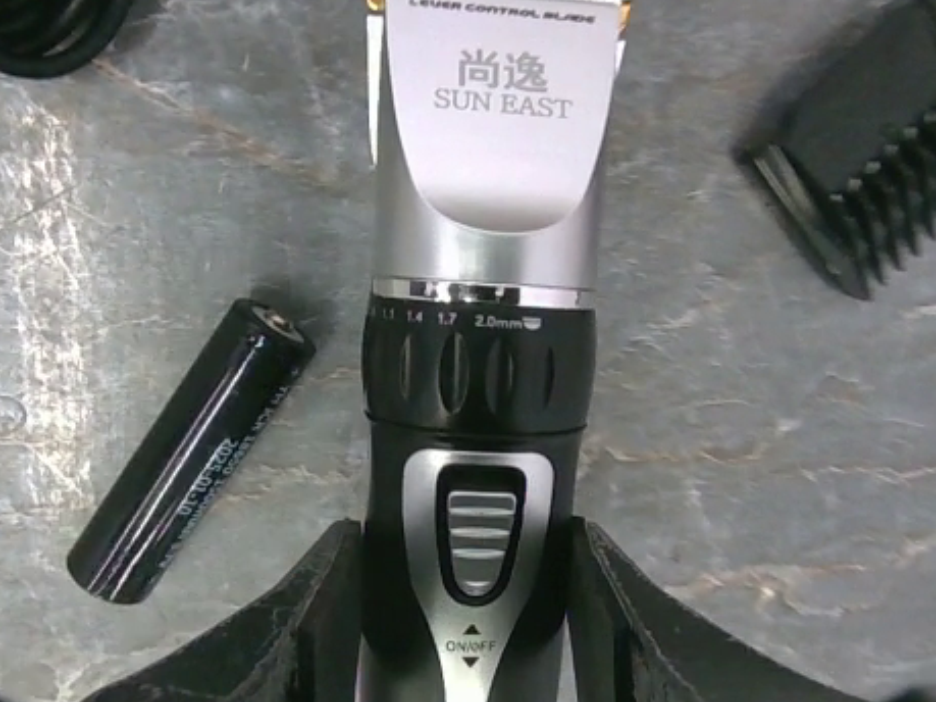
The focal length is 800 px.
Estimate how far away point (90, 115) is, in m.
0.145
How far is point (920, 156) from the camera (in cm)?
16.0
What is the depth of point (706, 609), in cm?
20.3
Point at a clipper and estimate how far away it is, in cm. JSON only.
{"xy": [494, 33], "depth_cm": 11.3}
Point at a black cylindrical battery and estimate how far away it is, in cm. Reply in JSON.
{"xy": [231, 390], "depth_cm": 15.2}
